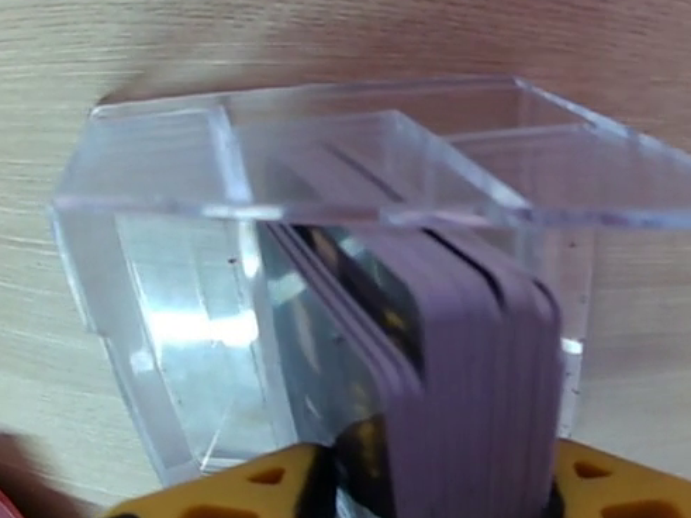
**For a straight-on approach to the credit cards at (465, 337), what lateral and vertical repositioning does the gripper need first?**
0.2 centimetres right and 4.3 centimetres up, roughly.

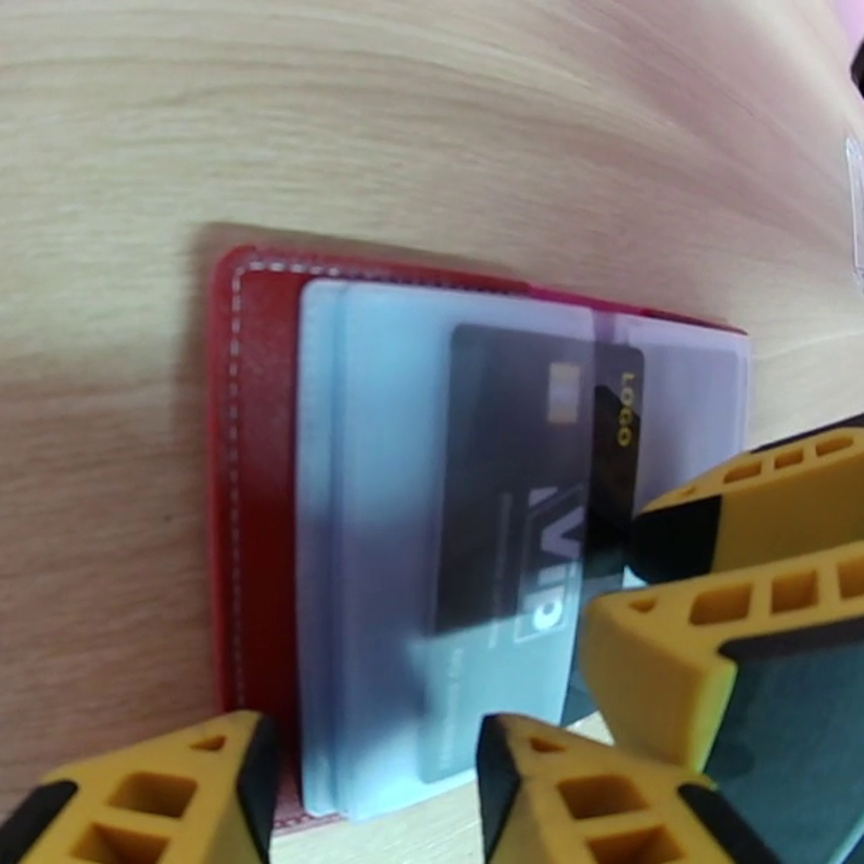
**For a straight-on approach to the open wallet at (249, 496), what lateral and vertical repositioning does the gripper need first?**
1.9 centimetres left and 3.9 centimetres up, roughly.

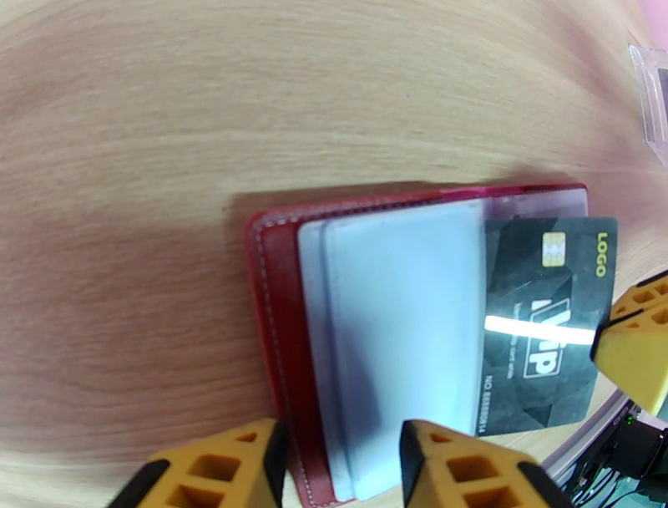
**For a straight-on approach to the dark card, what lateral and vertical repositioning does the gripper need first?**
7.1 centimetres right and 1.3 centimetres up, roughly.

